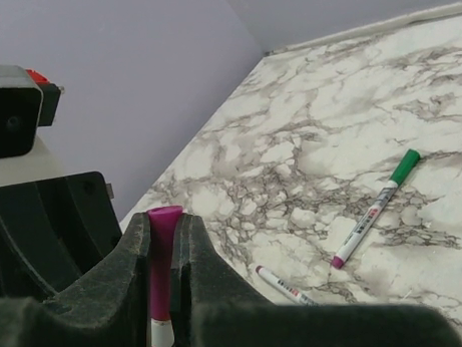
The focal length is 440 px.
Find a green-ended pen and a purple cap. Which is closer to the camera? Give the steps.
Green-ended pen: at (412, 156), depth ~ 41.4 cm
Purple cap: at (163, 216), depth ~ 13.5 cm
Comparison: 13.5 < 41.4
Closer to the camera: purple cap
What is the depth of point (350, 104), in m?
0.56
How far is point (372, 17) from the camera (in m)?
0.70
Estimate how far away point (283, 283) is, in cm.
40.9
